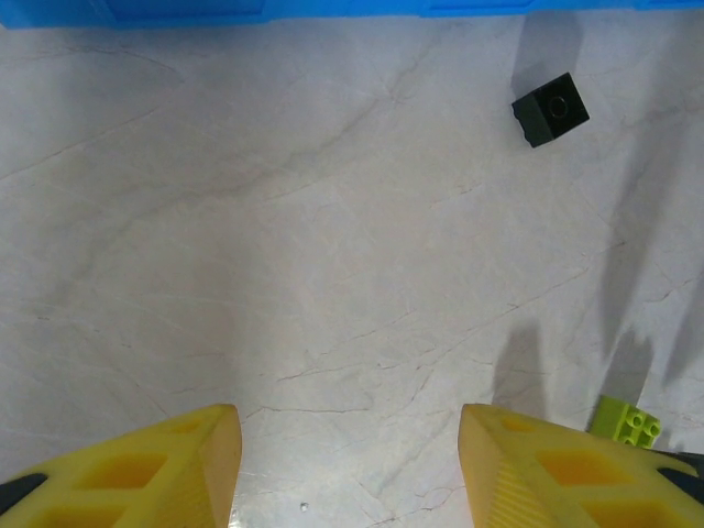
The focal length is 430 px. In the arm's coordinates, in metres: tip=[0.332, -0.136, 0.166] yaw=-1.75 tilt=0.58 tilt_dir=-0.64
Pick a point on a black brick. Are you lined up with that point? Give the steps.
Black brick: at (550, 108)
Where the gripper would land: (271, 347)
Gap right in the picture ≈ 0.161 m
Gap up in the picture ≈ 0.138 m
Picture right, in the arm's axes = (cos(yaw), sin(yaw)) = (cos(-1.75), sin(-1.75)) = (-0.178, -0.984)
Picture up, in the arm's axes = (-sin(yaw), cos(yaw)) = (0.984, -0.178)
Move = gap right · picture right + gap up · picture up = 0.161 · (-0.178, -0.984) + 0.138 · (0.984, -0.178) = (0.107, -0.183) m
New position = tip + move = (0.332, -0.136) + (0.107, -0.183) = (0.439, -0.319) m
Distance to move = √(0.107² + (-0.183)²) = 0.212 m
Lined up (within 0.02 m)? 0.212 ≥ 0.02, so no
